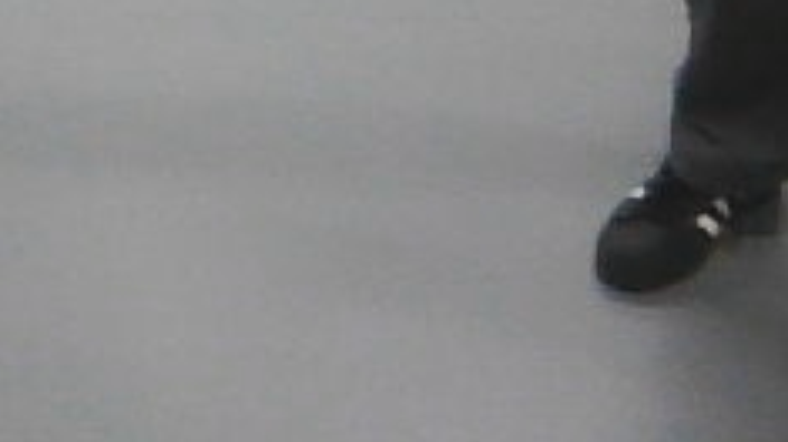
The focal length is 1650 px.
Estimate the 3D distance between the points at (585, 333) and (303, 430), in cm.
29.5
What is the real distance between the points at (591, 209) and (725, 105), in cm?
21.5
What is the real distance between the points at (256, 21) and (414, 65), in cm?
21.9
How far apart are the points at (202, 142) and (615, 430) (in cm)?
63.2
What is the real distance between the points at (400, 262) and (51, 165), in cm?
43.6
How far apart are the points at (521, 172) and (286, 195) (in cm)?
26.7
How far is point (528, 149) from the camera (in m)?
1.872
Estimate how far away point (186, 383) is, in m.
1.517
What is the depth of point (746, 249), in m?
1.687
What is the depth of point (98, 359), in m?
1.541
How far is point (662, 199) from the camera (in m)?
1.665
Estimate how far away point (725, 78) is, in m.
1.605
